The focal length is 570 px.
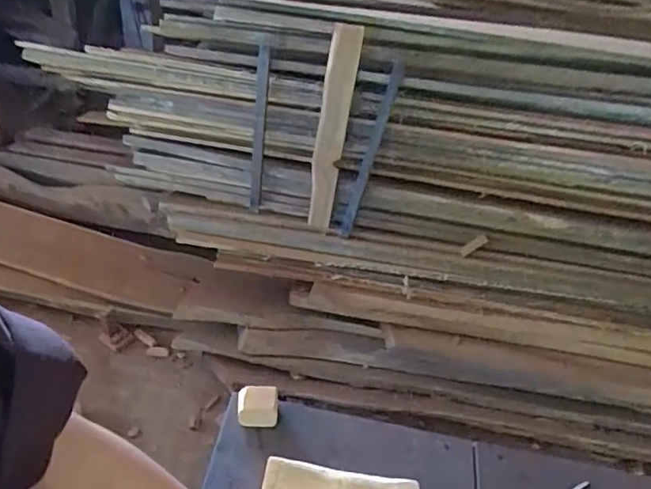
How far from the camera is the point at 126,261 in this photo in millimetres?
1861

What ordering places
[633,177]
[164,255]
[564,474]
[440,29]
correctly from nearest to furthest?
[564,474], [633,177], [440,29], [164,255]

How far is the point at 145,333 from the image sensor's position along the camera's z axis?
5.650 ft

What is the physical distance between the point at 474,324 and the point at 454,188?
0.369m

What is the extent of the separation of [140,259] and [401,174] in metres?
0.909

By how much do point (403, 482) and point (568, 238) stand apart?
3.419 ft

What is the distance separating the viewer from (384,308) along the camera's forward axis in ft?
5.096

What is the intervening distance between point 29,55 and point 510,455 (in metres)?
1.765

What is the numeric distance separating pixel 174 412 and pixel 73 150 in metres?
1.112

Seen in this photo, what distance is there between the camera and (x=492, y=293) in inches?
59.93

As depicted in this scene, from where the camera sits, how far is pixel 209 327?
63.46 inches

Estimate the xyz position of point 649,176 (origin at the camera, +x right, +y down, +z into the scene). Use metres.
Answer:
(0.797, -0.167, 1.464)

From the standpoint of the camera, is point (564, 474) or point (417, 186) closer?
point (564, 474)

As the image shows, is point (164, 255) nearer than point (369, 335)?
No

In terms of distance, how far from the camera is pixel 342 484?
2.055ft

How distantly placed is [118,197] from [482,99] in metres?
1.211

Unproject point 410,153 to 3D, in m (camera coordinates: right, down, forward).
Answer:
(0.225, -0.245, 1.560)

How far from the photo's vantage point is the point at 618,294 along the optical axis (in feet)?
4.977

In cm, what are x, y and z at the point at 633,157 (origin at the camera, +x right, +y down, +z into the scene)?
(76.5, -21.4, 148.0)

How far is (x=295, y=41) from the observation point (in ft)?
5.242

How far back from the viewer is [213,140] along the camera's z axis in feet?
5.532

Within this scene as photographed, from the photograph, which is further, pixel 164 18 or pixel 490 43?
pixel 164 18

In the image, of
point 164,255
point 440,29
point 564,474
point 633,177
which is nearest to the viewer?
point 564,474
